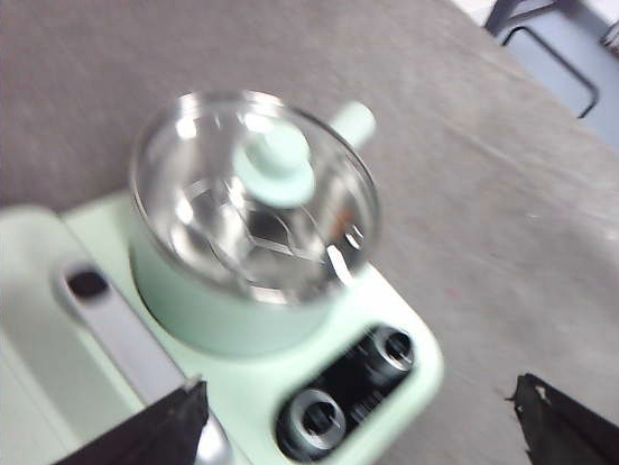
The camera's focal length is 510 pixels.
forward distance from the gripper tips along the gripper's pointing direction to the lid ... 18.9 cm
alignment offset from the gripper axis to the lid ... Left by 6.5 cm and up by 0.9 cm
